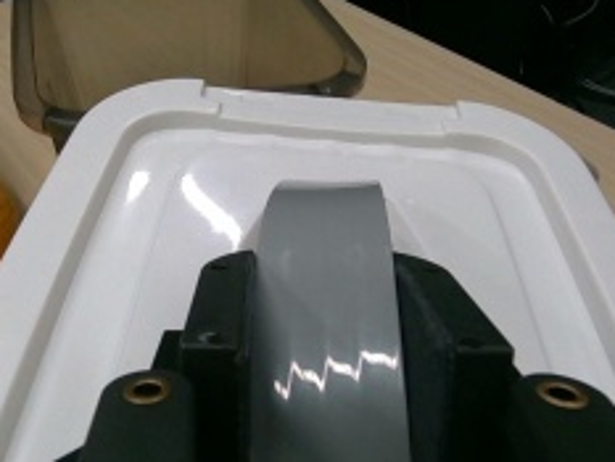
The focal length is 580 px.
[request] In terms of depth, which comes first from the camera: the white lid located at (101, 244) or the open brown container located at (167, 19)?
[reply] The white lid is closer to the camera.
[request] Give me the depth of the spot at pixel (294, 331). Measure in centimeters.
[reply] Estimated at 8.5 centimeters.
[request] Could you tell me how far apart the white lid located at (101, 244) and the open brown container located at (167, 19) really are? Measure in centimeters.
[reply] About 33.4 centimeters.
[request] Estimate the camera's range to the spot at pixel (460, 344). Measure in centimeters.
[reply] Around 7.0 centimeters.
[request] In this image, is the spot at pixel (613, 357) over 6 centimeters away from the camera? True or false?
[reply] True.
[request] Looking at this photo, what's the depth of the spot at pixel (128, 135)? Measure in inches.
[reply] Roughly 7.1 inches.
